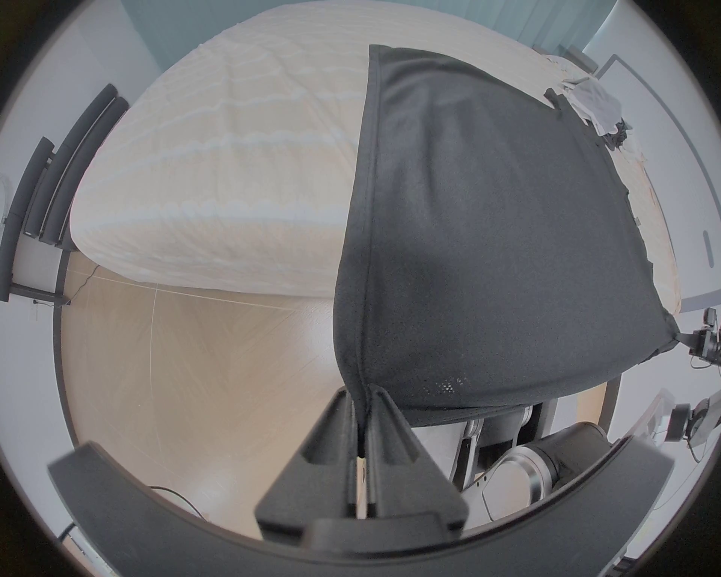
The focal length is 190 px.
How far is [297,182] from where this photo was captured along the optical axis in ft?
0.46

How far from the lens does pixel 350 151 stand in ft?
0.46

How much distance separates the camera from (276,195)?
5.48 inches

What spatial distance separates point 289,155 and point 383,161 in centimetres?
8.0

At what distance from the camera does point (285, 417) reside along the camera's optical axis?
19.69 inches

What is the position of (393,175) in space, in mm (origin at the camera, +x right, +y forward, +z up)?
(25, 127, 81)

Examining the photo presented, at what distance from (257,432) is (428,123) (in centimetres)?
78.9

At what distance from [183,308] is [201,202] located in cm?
63.4

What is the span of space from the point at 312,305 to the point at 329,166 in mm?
456

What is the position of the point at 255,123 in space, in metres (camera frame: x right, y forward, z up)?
(-0.105, 0.146, 0.169)

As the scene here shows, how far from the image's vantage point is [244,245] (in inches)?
6.40

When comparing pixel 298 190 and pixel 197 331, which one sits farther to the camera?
pixel 197 331

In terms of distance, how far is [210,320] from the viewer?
1.746ft

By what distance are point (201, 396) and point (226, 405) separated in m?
0.11

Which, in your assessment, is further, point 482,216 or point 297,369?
point 297,369

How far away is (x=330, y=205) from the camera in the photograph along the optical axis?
0.14 metres

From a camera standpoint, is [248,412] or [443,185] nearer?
[443,185]

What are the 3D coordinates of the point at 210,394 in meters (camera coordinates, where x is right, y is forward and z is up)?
(-0.490, 0.501, -0.349)

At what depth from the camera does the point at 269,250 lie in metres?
0.17

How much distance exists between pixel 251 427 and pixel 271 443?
0.08m

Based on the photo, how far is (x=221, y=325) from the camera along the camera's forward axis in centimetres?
53.1
